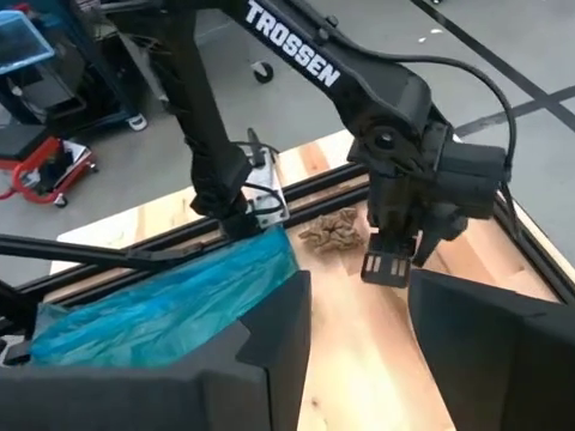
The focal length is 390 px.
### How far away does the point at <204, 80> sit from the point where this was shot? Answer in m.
0.423 meters

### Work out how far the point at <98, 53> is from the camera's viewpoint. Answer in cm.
219.6 centimeters

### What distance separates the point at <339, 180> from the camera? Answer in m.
0.654 meters

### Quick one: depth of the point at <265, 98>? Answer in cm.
227.4 centimeters

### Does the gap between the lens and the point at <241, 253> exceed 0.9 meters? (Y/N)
N

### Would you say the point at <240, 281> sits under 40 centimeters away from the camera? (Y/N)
N

